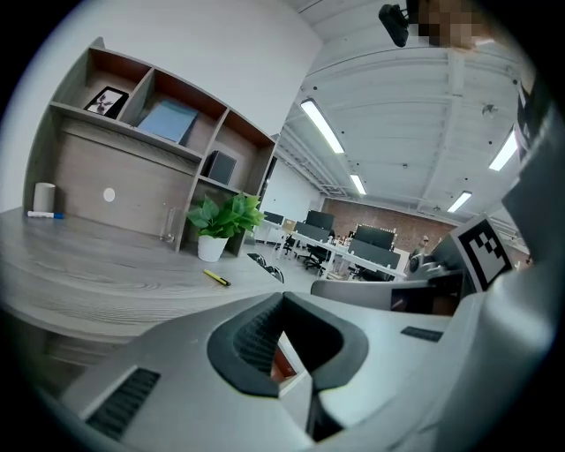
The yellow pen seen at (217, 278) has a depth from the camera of 34 centimeters.
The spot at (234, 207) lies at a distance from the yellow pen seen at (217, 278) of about 22 centimeters.
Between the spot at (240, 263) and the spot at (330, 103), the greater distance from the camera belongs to the spot at (330, 103).
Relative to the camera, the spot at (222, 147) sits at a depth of 52 centimeters.
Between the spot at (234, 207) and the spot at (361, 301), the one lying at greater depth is the spot at (234, 207).
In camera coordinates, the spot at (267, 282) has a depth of 44 centimeters.
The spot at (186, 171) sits 44 centimeters from the camera.
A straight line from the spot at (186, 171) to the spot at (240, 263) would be 43 centimeters long.
